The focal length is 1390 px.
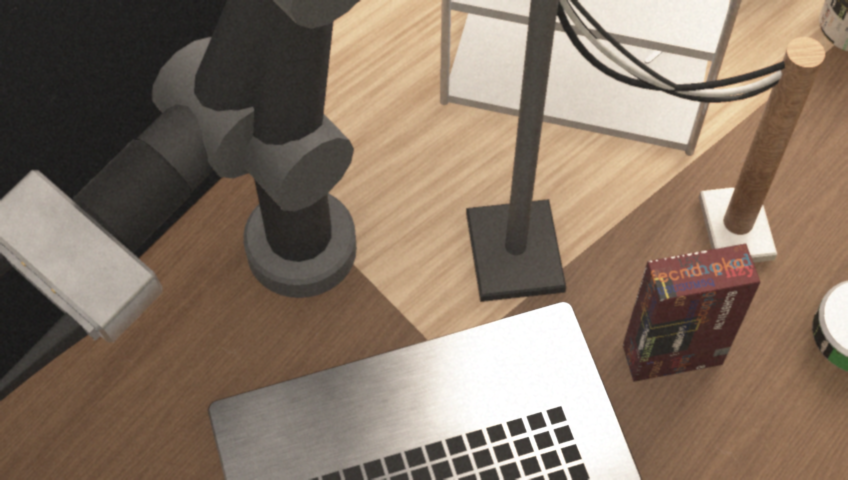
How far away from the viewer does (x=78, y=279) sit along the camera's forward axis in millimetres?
1088

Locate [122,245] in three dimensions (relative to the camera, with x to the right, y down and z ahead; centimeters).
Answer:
(-23.9, 0.4, 110.1)

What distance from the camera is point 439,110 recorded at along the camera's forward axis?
4.670 ft

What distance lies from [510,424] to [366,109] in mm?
376

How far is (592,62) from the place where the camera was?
3.529 feet

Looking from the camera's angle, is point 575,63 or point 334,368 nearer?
point 334,368

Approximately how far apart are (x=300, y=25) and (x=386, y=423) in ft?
1.305

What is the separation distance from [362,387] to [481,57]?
387mm

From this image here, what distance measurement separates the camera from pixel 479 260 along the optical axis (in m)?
1.321

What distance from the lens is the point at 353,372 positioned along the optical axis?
1.269 metres

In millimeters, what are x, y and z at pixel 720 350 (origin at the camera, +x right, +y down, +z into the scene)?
(268, 100, 1252)

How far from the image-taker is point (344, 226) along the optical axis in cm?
131.7

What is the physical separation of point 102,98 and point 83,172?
112 millimetres

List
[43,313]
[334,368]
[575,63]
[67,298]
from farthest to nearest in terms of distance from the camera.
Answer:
[43,313], [575,63], [334,368], [67,298]

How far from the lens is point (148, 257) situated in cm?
134.1

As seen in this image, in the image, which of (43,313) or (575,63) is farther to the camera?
(43,313)

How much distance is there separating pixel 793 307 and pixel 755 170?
15.7cm

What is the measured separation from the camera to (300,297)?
1.313 metres

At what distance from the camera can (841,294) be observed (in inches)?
50.45

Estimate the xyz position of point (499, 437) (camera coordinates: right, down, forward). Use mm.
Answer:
(67, 176, 1237)

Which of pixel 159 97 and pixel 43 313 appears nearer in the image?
pixel 159 97

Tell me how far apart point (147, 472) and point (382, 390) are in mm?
222

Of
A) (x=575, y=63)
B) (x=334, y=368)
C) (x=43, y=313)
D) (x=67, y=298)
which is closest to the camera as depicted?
(x=67, y=298)
